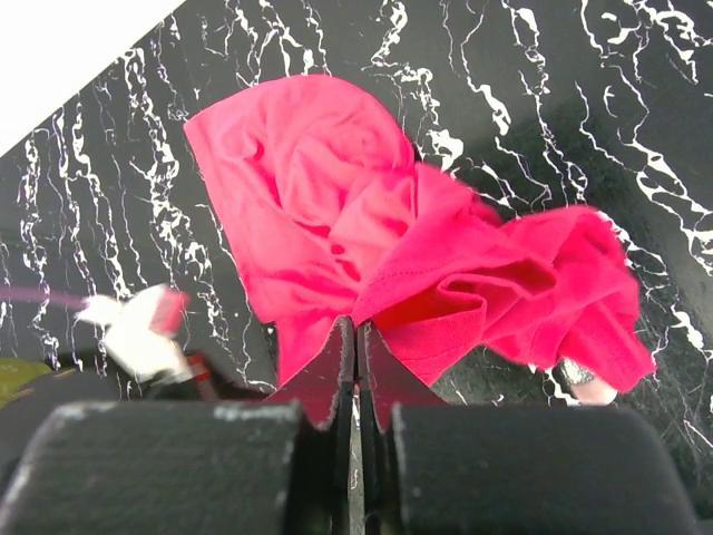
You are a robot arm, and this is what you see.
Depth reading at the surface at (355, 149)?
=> 41.5 cm
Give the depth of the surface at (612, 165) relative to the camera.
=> 34.8 cm
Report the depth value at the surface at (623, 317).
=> 30.7 cm
